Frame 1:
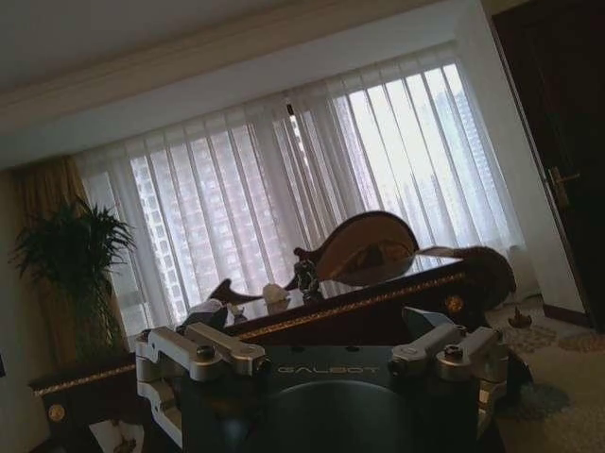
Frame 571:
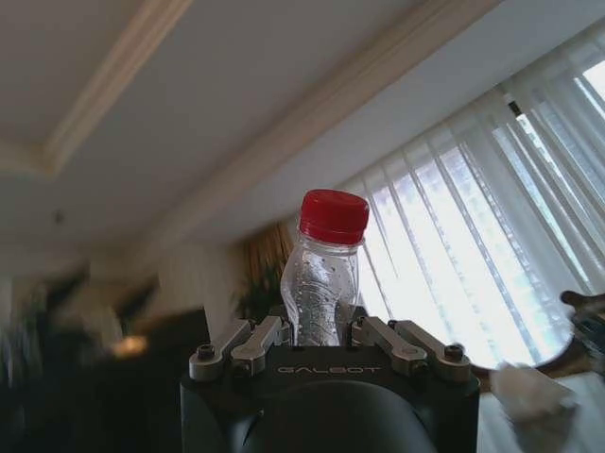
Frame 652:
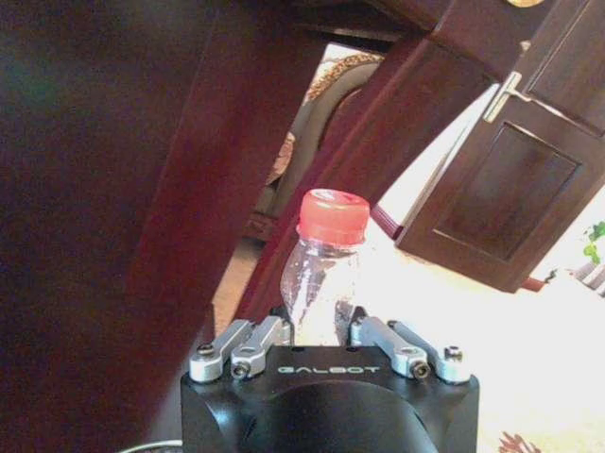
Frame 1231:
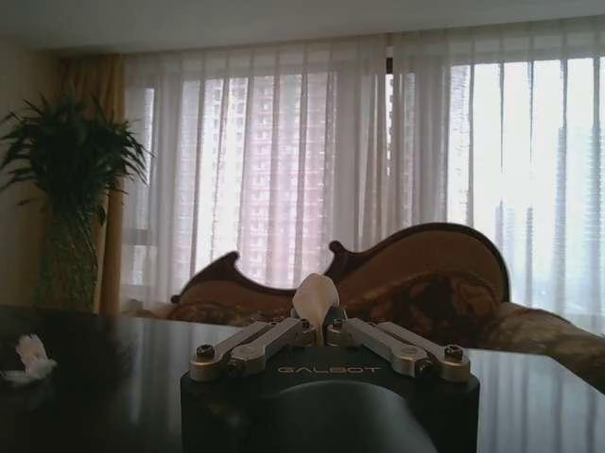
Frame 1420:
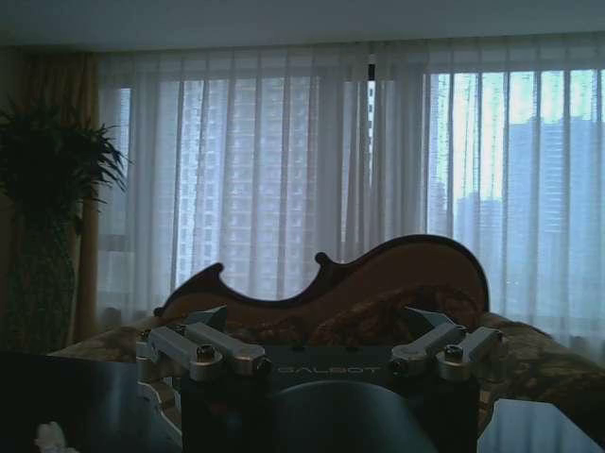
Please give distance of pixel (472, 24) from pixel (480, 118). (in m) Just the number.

0.58

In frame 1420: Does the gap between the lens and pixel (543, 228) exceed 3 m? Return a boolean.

false

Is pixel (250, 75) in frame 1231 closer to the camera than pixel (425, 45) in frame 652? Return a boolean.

false

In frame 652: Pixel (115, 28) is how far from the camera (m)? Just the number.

0.54

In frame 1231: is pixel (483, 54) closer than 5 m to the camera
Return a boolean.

true

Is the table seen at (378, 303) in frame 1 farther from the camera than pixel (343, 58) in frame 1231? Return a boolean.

false

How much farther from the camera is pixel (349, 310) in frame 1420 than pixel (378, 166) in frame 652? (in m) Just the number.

1.34

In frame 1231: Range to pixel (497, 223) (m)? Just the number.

2.27

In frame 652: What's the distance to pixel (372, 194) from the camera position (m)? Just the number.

0.32

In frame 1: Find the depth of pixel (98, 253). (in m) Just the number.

2.58

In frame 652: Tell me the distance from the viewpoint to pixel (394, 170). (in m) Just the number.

0.31

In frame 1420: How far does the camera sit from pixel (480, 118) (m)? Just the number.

2.37

